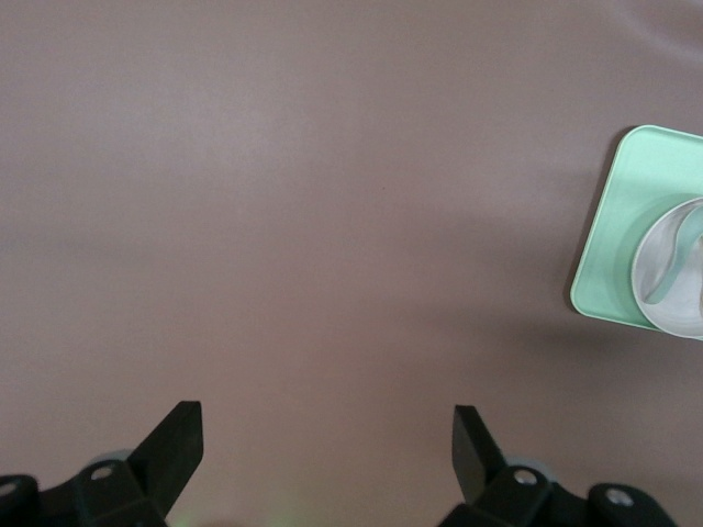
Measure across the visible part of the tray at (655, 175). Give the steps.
True size ≈ 26.8 cm
Edge pixels: (610, 320), (673, 130)
Size in pixels = sqrt((673 - 610)^2 + (320 - 130)^2) = 200 px
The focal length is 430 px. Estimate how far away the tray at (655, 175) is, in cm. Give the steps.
Depth = focal length * true size / size in pixels = 430 * 26.8 / 200 = 57.6 cm
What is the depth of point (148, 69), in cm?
54.9
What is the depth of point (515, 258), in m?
0.60
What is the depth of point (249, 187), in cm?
57.8
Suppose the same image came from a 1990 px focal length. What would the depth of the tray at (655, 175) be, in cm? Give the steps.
Depth = focal length * true size / size in pixels = 1990 * 26.8 / 200 = 266.7 cm
